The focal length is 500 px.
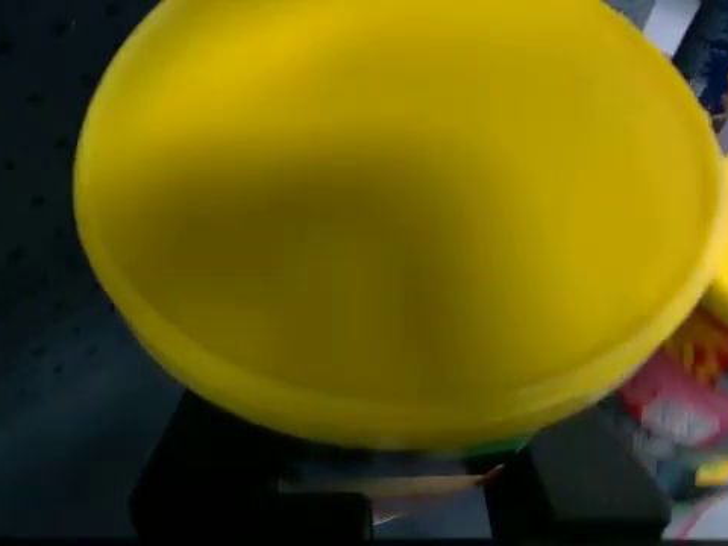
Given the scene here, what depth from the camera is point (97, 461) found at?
0.292 meters

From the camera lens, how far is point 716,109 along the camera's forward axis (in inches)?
16.89

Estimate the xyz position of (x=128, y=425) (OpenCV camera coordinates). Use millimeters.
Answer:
(-154, 101, 308)

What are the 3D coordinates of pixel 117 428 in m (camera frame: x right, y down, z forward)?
(-0.161, 0.102, 0.307)

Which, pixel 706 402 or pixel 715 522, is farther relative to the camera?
pixel 715 522

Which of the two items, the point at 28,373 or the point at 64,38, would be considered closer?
the point at 64,38

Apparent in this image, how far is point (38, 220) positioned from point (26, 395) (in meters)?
0.129

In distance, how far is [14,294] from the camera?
282mm

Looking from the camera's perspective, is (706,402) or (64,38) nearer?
(706,402)

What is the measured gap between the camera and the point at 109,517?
0.270 meters

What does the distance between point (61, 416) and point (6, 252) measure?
118mm

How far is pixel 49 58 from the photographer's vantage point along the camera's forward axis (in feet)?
0.767

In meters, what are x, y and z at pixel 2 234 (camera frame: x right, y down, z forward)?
(-0.203, -0.022, 0.260)

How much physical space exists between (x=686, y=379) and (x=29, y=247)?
319 mm

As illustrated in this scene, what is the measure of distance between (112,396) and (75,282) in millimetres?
82

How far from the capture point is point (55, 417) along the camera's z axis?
12.30 inches

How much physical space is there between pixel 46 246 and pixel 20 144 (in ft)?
0.211

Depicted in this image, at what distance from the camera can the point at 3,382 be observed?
30.3 centimetres

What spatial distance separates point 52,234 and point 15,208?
26 millimetres

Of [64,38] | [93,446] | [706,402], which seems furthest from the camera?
[93,446]

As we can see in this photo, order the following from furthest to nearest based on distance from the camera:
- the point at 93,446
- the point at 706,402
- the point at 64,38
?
the point at 93,446
the point at 64,38
the point at 706,402

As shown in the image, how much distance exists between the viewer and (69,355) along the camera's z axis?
1.064 feet

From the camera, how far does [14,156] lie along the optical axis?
0.805ft
